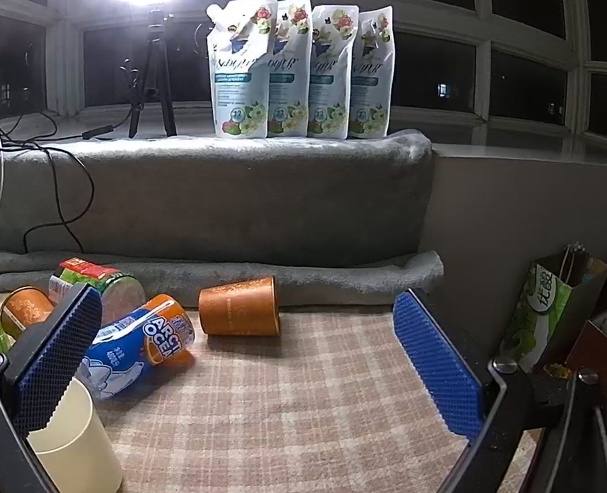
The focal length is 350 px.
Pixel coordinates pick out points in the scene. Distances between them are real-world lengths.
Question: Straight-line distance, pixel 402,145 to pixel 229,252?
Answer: Around 27.9 centimetres

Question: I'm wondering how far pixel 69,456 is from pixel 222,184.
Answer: Around 34.7 centimetres

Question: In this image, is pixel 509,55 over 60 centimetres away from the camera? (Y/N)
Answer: Y

